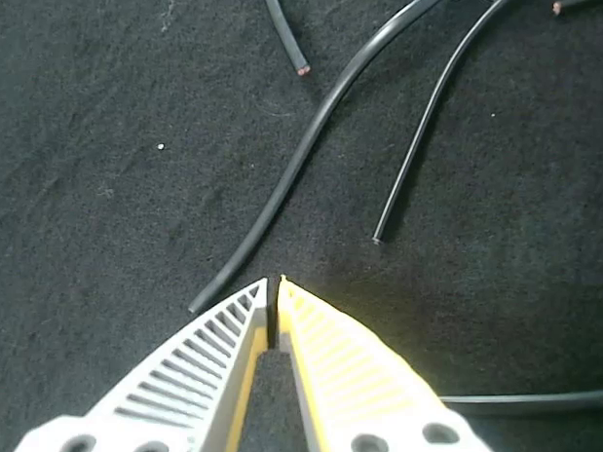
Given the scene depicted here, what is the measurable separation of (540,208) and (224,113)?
102 mm

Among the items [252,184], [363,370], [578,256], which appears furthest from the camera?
[252,184]

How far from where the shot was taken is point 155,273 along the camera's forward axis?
0.496 feet

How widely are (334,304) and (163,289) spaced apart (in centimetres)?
5.9

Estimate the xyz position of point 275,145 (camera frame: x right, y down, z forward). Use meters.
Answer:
(-0.009, -0.026, 0.145)

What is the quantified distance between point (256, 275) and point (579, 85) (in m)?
0.11

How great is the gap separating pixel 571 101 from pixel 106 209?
152 mm

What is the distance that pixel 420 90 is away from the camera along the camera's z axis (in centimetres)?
13.6

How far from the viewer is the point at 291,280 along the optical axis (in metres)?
0.14

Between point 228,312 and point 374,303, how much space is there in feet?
0.15

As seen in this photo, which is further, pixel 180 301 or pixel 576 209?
pixel 180 301

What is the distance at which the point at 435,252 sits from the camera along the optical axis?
131 mm

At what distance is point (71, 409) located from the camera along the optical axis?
15.4cm

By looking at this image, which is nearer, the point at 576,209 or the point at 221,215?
the point at 576,209

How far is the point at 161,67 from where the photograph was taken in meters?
0.16

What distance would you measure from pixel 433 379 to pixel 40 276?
5.51 inches

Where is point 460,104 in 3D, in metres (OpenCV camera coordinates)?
(0.047, -0.036, 0.133)

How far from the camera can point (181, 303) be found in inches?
5.83

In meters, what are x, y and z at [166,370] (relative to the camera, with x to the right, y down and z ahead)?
(-0.027, 0.029, 0.089)

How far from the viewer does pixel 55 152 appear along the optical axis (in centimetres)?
16.6

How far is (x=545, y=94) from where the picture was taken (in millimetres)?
128

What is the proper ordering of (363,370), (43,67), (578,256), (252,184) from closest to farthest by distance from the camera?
1. (363,370)
2. (578,256)
3. (252,184)
4. (43,67)

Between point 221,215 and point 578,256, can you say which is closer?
point 578,256
